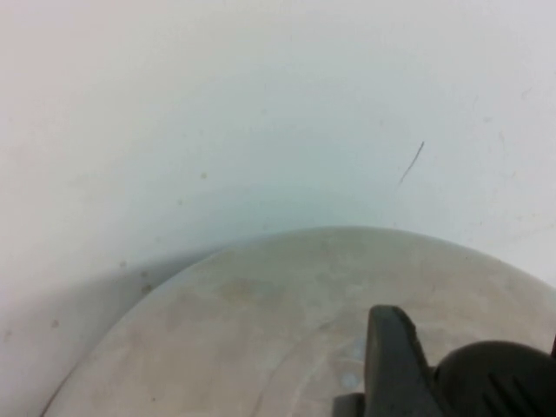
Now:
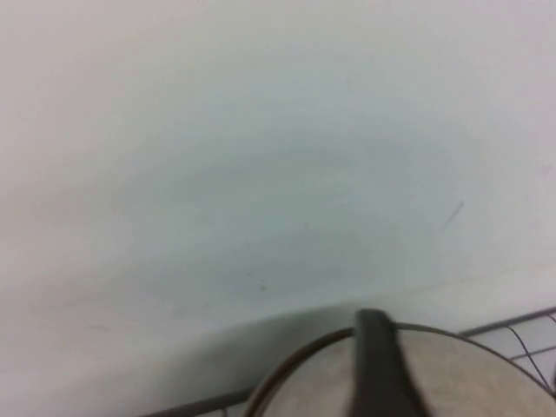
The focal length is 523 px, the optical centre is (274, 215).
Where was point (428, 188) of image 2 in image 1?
[421, 82]
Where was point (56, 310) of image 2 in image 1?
out of view
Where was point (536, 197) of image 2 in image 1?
[549, 114]
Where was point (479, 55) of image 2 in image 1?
out of view
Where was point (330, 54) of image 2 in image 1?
out of view
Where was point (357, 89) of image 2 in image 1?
out of view
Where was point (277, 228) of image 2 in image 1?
[205, 137]
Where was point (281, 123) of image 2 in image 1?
out of view
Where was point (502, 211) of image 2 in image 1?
[510, 133]
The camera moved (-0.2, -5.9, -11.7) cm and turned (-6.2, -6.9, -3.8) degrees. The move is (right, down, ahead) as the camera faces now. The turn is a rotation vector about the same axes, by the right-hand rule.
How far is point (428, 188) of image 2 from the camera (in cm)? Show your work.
Same point in image 1: (421, 82)
Lens distortion: small
Without the rotation = (421, 82) rotated by (6.2, 6.9, 3.8) degrees = (510, 25)
Disparity in y = 25 - 188 = -163 px
Pixels from centre = 25 - 215 = -190 px
Depth = (focal length · move down - pixels from centre · move ahead) / disparity = (523 · (-5.9) - (-190) · (-11.7)) / (-163) = (-3085.7 - 2223) / (-163) = -5308.7 / (-163) = 32.6 cm
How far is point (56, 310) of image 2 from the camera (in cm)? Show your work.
Same point in image 1: out of view, so can't triangulate
Estimated depth ≈ 30.4 cm
